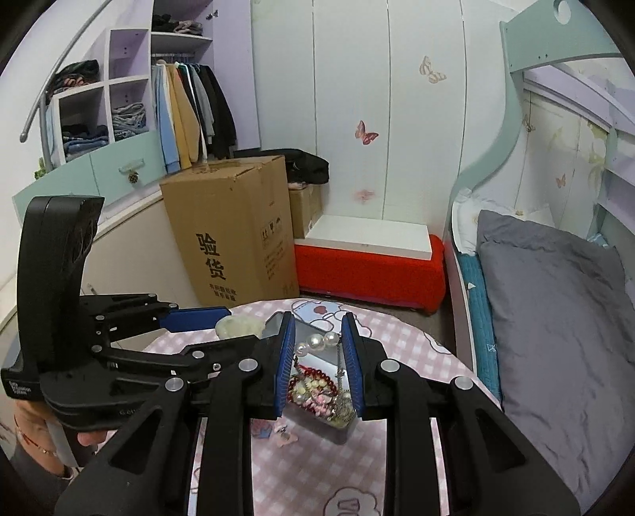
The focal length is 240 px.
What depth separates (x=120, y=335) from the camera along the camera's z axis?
0.401 ft

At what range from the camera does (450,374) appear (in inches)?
10.35

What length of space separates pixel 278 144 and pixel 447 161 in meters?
0.946

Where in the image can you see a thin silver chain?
(339, 369)

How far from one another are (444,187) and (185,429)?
1.380 meters

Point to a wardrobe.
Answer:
[119, 118]

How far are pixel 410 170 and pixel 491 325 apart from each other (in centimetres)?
87.2

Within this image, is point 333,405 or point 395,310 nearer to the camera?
point 333,405

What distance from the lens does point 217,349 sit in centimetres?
13.0

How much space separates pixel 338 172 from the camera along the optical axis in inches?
51.34

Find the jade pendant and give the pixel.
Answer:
(238, 326)

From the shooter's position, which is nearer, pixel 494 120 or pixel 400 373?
pixel 400 373

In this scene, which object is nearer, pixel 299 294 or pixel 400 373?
pixel 400 373

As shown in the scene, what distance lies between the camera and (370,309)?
129.0 centimetres

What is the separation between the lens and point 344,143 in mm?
1202

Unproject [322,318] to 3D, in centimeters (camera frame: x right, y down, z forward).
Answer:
(0.8, 9.0, 36.2)

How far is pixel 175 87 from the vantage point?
30.95 inches

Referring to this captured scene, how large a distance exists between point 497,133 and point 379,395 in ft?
4.539

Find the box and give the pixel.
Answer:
[278, 321]

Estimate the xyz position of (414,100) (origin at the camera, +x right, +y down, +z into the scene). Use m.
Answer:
(0.479, -0.778, 0.955)

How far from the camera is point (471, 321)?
68.8cm
